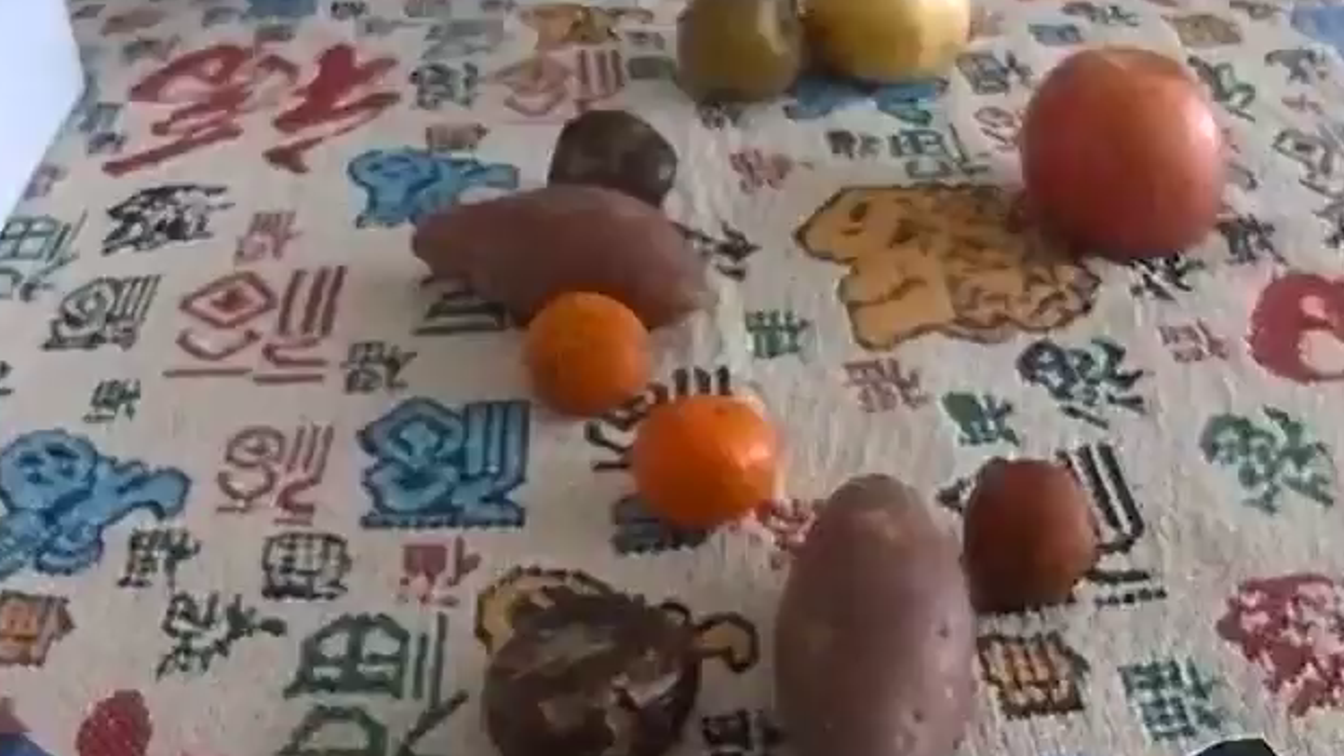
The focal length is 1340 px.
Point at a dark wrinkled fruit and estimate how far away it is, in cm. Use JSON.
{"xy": [593, 679], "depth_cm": 23.5}
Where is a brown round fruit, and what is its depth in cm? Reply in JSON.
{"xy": [1029, 532], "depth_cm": 26.3}
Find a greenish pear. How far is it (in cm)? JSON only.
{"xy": [742, 35], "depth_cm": 46.5}
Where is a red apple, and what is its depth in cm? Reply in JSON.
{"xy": [1124, 154], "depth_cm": 36.2}
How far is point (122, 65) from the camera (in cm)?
55.7
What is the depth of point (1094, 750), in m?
0.244
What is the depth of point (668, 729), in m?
0.242
